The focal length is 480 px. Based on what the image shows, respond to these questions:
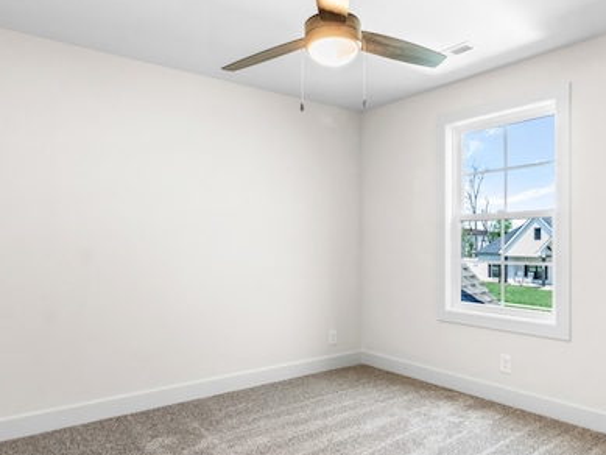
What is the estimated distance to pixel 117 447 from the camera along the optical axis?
2.75 m

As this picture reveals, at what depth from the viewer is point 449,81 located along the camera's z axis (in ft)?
12.5

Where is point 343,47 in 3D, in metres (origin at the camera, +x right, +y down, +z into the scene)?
(0.16, -0.70, 1.88)

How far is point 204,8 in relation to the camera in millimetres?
2683

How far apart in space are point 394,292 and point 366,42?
265 cm

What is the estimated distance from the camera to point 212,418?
3196 mm

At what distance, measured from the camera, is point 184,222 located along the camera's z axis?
3616 millimetres

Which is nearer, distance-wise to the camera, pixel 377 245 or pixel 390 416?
pixel 390 416

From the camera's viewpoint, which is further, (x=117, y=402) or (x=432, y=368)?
(x=432, y=368)

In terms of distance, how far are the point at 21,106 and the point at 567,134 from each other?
11.3 feet

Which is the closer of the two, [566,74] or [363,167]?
[566,74]

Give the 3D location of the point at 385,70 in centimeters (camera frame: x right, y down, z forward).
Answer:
(61, -114, 354)

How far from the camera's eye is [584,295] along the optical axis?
9.92 ft

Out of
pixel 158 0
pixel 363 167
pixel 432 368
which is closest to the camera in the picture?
pixel 158 0

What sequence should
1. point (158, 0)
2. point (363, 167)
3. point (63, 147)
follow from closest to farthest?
point (158, 0) < point (63, 147) < point (363, 167)

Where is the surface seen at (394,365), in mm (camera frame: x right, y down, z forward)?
(820, 1227, 4245)

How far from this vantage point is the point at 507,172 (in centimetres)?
363

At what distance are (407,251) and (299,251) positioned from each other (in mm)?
941

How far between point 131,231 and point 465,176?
262 cm

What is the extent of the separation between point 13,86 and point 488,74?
3.20m

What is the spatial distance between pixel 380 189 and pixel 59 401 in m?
3.03

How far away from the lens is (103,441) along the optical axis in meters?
2.84

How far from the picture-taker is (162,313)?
11.4 ft
